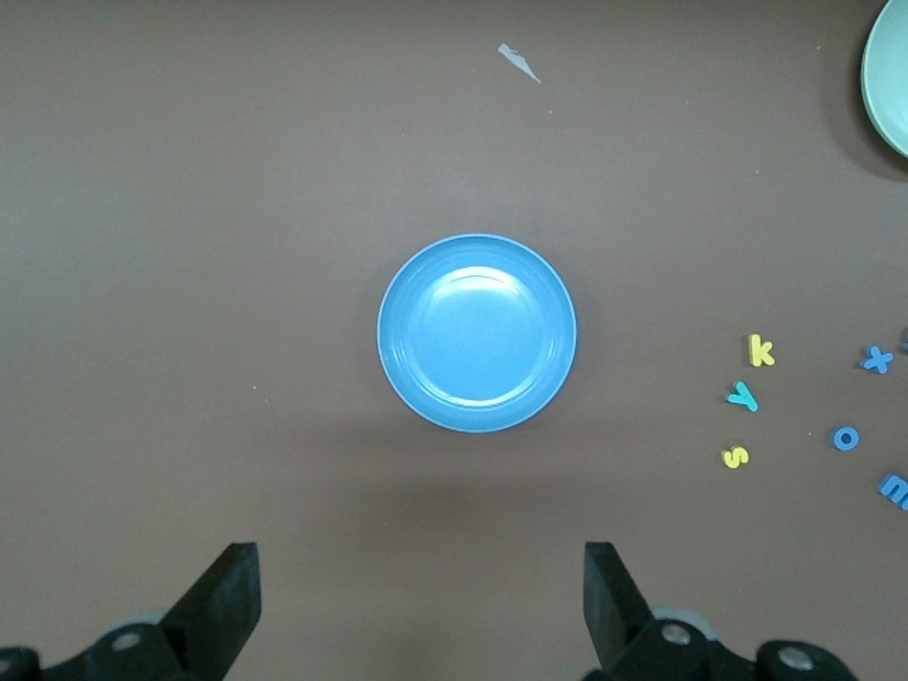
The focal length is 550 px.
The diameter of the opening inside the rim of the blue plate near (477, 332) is 7 in.
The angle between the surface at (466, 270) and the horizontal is 8 degrees.
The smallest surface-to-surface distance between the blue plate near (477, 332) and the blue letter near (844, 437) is 11 in.
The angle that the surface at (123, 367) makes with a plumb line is 90 degrees.
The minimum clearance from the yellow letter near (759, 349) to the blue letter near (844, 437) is 4 in.
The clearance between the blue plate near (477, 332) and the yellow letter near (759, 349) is 7 in.
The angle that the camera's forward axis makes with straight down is 5 degrees.
